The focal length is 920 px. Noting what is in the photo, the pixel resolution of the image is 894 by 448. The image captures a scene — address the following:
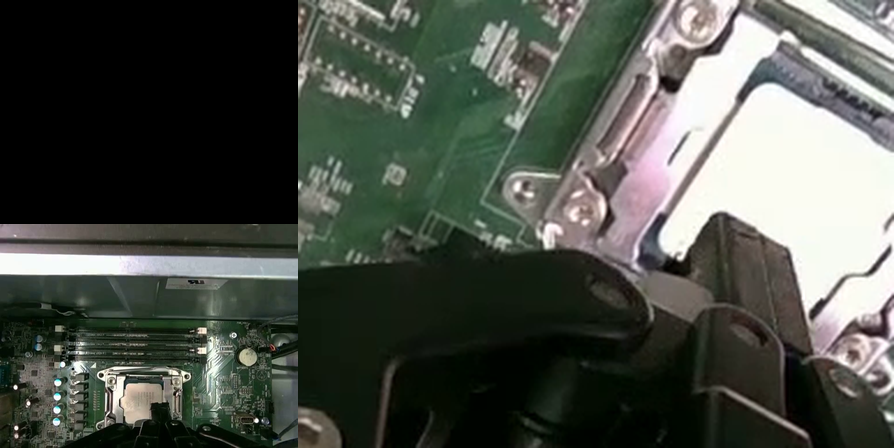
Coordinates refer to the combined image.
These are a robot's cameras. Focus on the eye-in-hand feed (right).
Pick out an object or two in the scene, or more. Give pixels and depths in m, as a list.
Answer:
- cpu [802,176]: 0.185 m

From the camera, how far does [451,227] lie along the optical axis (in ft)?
0.683

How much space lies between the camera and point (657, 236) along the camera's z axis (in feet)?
0.643

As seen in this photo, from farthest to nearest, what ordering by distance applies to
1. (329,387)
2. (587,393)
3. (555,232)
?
(555,232) > (587,393) > (329,387)

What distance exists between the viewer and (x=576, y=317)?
4.23 inches

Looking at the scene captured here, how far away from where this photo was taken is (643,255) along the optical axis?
19.9 cm

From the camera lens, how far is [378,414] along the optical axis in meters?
0.081

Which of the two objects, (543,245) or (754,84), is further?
(543,245)

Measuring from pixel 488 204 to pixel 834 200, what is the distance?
0.244 ft

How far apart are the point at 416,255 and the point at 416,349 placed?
123 mm

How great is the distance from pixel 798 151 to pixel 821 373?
2.76 inches

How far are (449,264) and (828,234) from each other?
0.350 feet

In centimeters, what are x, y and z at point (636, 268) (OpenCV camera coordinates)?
(0.9, 1.0, 20.0)

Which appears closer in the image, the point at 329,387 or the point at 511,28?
the point at 329,387

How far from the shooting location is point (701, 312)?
0.124m

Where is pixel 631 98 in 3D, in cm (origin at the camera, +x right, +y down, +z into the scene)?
(0.7, -2.4, 18.3)

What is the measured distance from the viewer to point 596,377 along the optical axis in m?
0.109

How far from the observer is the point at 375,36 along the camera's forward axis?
0.191m
